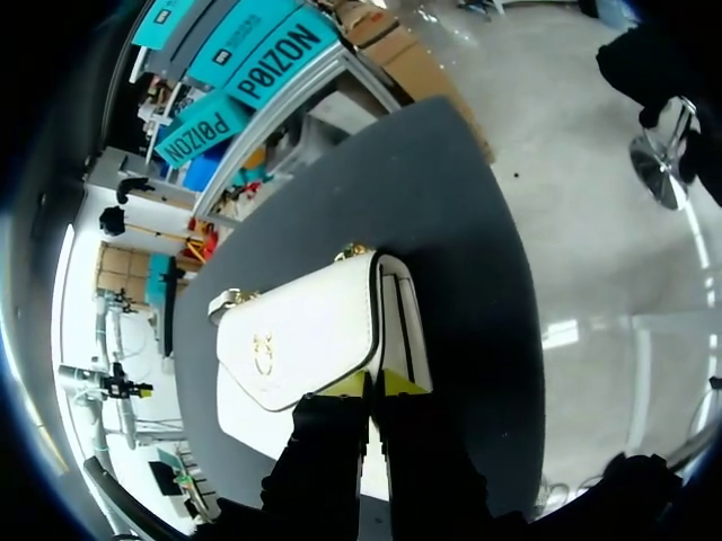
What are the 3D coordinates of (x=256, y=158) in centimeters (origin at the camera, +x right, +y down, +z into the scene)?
(-94.4, -98.5, 158.1)

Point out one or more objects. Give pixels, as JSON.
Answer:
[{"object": "bag", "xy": [304, 338]}, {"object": "small gold clasp", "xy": [266, 340]}]

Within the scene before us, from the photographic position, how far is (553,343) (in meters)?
0.602

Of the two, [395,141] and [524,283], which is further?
[395,141]

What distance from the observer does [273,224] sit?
27.8 centimetres

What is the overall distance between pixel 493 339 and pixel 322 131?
4.245 feet

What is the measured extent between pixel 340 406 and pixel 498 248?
0.116 metres

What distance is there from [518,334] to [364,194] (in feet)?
0.516

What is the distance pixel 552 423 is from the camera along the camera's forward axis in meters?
0.528

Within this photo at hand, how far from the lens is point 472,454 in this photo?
10.9 centimetres

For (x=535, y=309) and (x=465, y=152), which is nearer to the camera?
(x=535, y=309)

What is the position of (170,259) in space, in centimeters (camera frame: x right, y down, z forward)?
(-145.2, -14.9, 125.3)

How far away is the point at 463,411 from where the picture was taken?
120mm

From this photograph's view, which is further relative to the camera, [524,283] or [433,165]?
[433,165]

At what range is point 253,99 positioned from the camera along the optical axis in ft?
1.678

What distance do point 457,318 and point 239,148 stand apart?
2.825 feet

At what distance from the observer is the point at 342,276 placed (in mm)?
140

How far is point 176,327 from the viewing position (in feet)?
2.391
